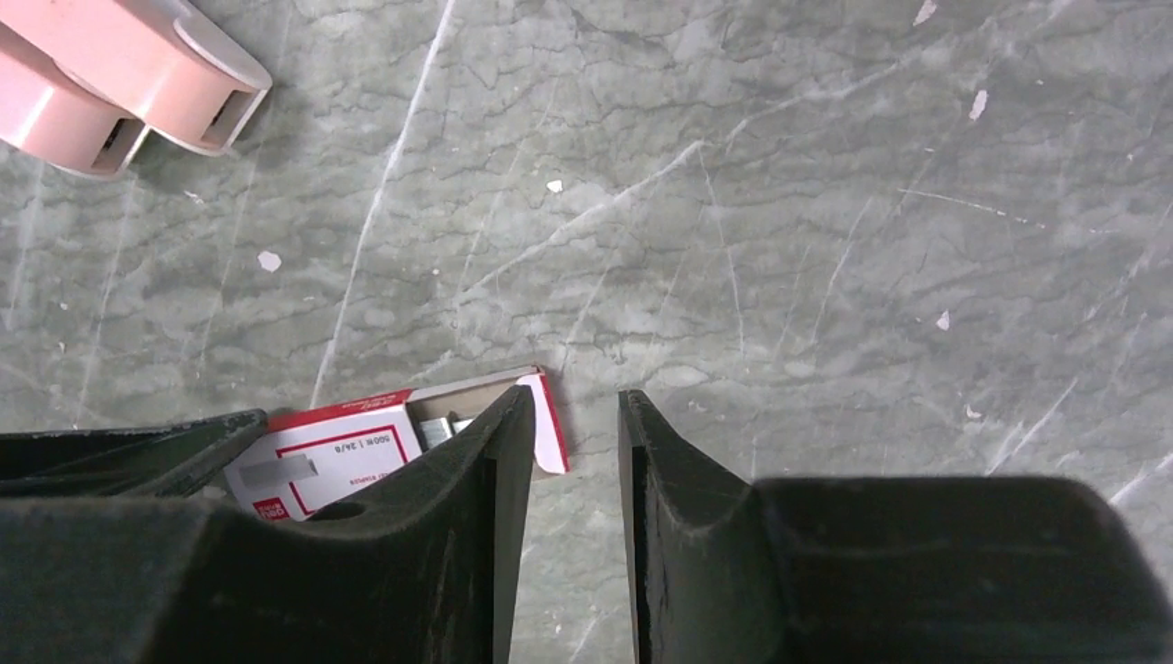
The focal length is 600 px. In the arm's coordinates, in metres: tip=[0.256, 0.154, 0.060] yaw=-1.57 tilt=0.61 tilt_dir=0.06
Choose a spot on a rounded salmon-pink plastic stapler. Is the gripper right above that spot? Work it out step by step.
Rounded salmon-pink plastic stapler: at (62, 125)
Where the gripper would land: (587, 342)
Offset right in the picture ~ -0.137 m
Offset up in the picture ~ 0.068 m
Picture right, in the arm's axes = (cos(yaw), sin(yaw)) = (cos(-1.57), sin(-1.57)) = (0.001, -1.000)
Picture up, in the arm's axes = (-sin(yaw), cos(yaw)) = (1.000, 0.001)
Move = offset right * picture right + offset up * picture up = -0.137 * (0.001, -1.000) + 0.068 * (1.000, 0.001) = (0.068, 0.137) m
Target = tip + move = (0.256, 0.154) + (0.068, 0.137) = (0.324, 0.291) m
Distance to move = sqrt(0.068**2 + 0.137**2) = 0.153 m
Lined up (within 0.02 m)? 0.153 >= 0.02, so no
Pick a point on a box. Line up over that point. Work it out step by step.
Box: at (331, 448)
Where the gripper would land: (587, 342)
Offset right in the picture ~ -0.086 m
Offset up in the picture ~ -0.035 m
Picture right, in the arm's axes = (cos(yaw), sin(yaw)) = (cos(-1.57), sin(-1.57)) = (0.001, -1.000)
Picture up, in the arm's axes = (-sin(yaw), cos(yaw)) = (1.000, 0.001)
Move = offset right * picture right + offset up * picture up = -0.086 * (0.001, -1.000) + (-0.035) * (1.000, 0.001) = (-0.035, 0.086) m
Target = tip + move = (0.256, 0.154) + (-0.035, 0.086) = (0.221, 0.240) m
Distance to move = sqrt((-0.035)**2 + 0.086**2) = 0.093 m
Lined up to begin with (within 0.02 m)? 0.093 >= 0.02, so no
